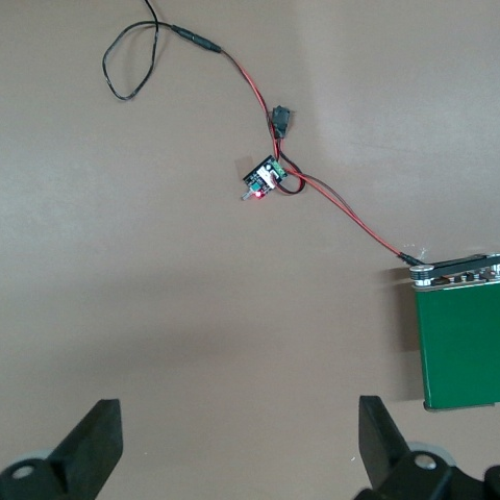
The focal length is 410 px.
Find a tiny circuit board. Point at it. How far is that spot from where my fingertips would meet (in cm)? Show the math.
Where the fingertips would meet: at (242, 407), depth ≈ 16.4 cm
Tiny circuit board: at (260, 181), depth ≈ 52.5 cm
Ahead = object depth − fingertip depth = 52.5 − 16.4 = 36.1 cm
Right of the fingertips ≈ 0.1 cm
Down from the fingertips ≈ -15.7 cm
Straight-line distance = √(ahead² + right² + down²) = √(36.1² + 0.1² + (-15.7)²) = 39.4 cm
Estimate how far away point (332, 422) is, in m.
0.571
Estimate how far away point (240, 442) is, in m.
0.582
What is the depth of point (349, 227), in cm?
53.5
